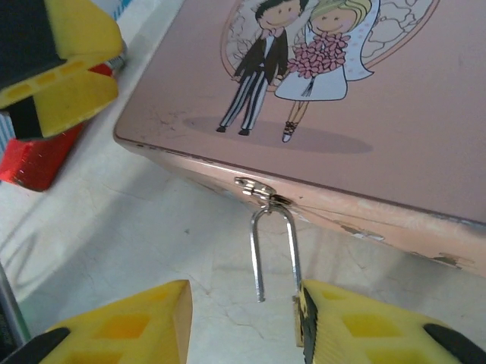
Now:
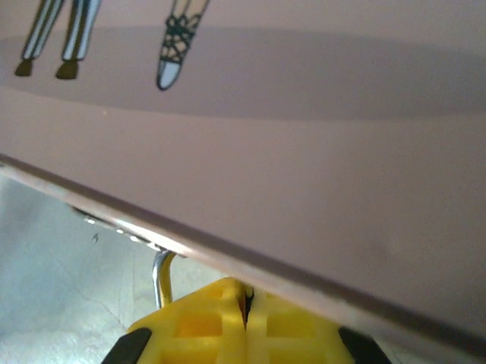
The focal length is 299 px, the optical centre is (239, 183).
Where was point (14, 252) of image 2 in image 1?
[118, 243]
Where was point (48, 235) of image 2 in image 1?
[149, 231]
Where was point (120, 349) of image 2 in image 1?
on the gripper
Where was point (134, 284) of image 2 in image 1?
[213, 260]
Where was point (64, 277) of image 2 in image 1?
[159, 259]
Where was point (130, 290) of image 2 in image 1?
[210, 264]
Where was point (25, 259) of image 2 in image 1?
[127, 247]
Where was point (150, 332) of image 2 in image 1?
on the gripper
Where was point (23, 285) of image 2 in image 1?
[124, 265]
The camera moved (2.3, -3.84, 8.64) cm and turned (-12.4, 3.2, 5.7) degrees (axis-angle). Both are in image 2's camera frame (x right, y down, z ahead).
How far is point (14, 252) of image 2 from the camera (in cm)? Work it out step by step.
In image 1: (118, 243)
Lens distortion: small
Corrected for the turn = (118, 243) rotated by (12.4, -3.2, -5.7) degrees = (105, 191)
Disparity in x = 105 - 14 = 91 px
Pixels from centre = 105 - 239 = -134 px
Depth = (focal length * move right - pixels from centre * move ahead) / disparity = (299 * 2.3 - (-134) * 8.64) / 91 = (687.7 - (-1157.76)) / 91 = 1845.46 / 91 = 20.3 cm
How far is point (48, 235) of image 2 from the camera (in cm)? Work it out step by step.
In image 1: (149, 231)
Lens distortion: small
Corrected for the turn = (149, 231) rotated by (12.4, -3.2, -5.7) degrees = (134, 176)
Disparity in x = 134 - 48 = 86 px
Pixels from centre = 134 - 239 = -105 px
Depth = (focal length * move right - pixels from centre * move ahead) / disparity = (299 * 2.3 - (-105) * 8.64) / 86 = (687.7 - (-907.2)) / 86 = 1594.9 / 86 = 18.5 cm
